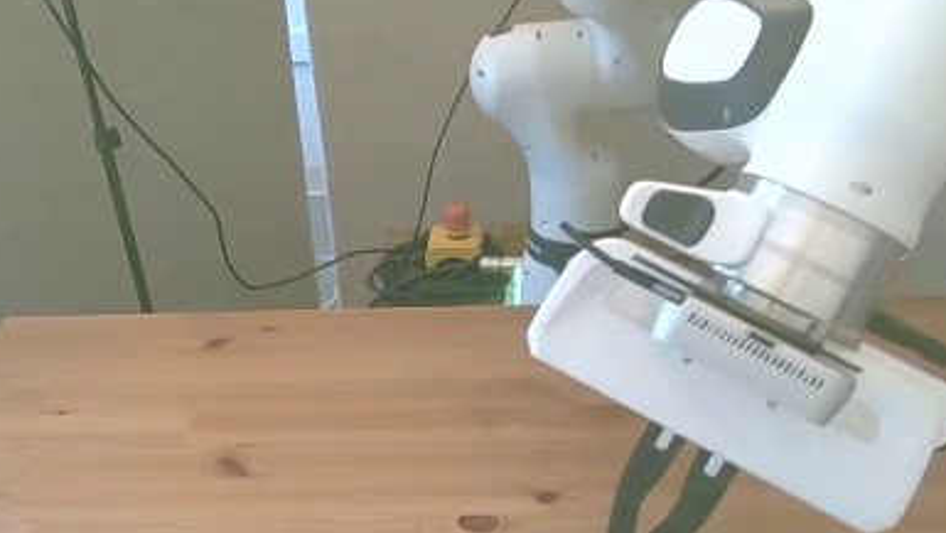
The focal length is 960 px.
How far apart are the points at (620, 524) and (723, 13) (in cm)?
26.3
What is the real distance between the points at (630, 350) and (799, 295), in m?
0.09
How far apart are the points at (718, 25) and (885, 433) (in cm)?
21.6
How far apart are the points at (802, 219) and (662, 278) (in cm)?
7.0
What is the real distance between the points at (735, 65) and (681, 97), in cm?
3.5
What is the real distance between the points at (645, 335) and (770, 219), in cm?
8.2
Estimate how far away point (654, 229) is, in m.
0.46
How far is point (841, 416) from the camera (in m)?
0.46
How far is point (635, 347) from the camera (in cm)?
48.1
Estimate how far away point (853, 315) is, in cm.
44.0
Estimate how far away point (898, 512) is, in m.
0.45
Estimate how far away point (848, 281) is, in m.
0.43
